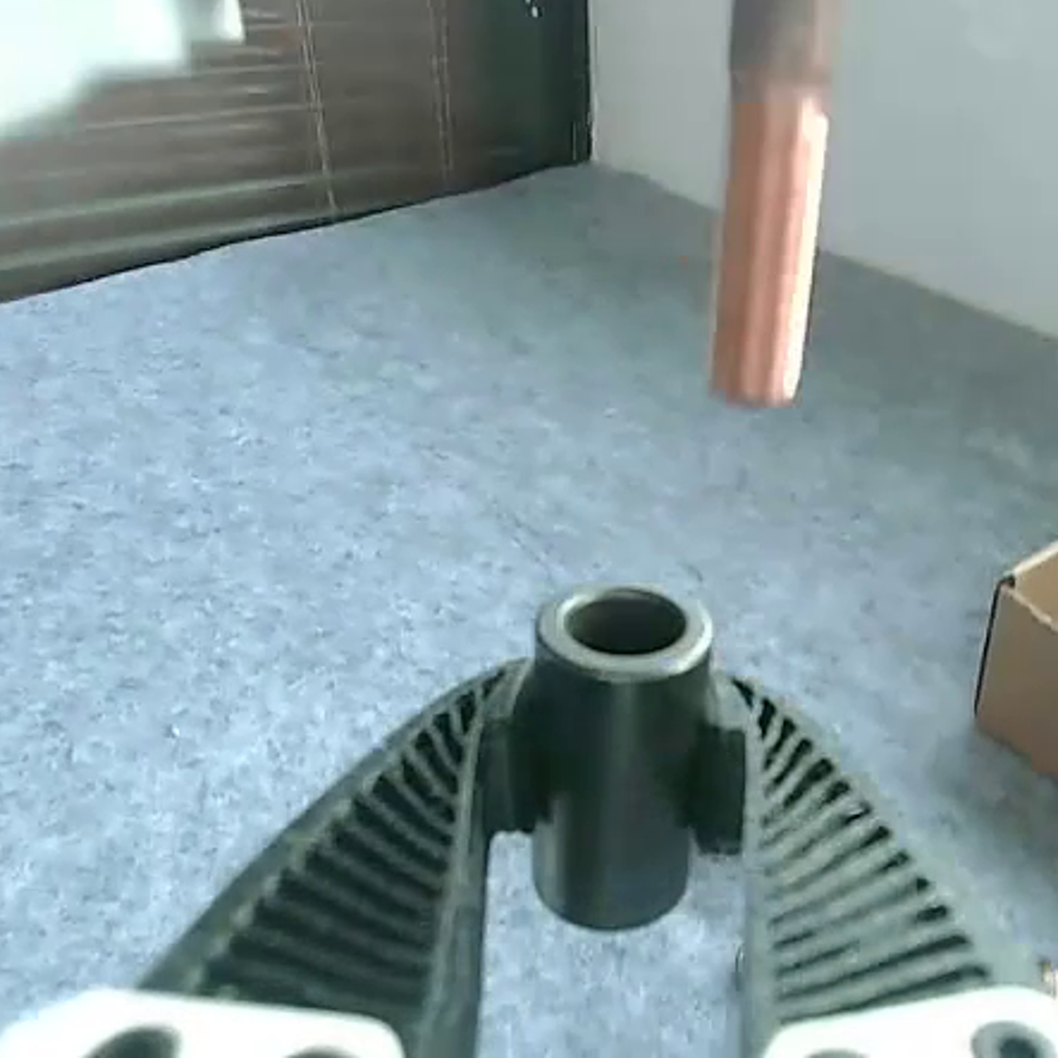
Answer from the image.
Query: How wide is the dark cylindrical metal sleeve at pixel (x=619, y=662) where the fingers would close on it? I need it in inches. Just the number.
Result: 0.6
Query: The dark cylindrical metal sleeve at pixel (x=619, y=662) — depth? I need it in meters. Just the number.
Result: 0.108
